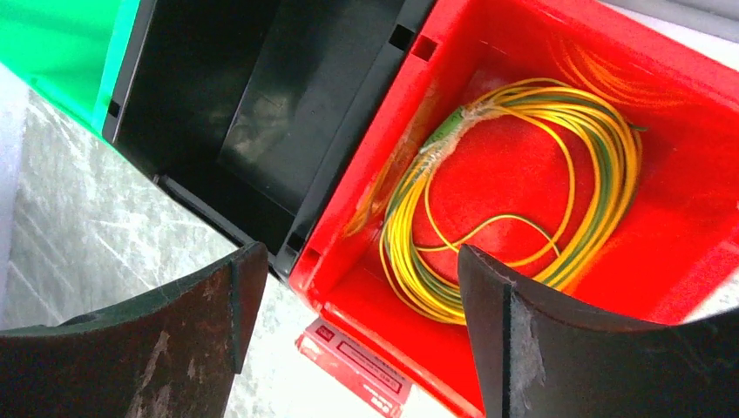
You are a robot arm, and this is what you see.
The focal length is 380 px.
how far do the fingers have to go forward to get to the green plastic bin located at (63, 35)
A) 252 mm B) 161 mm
B)

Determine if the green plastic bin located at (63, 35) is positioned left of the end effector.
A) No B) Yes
B)

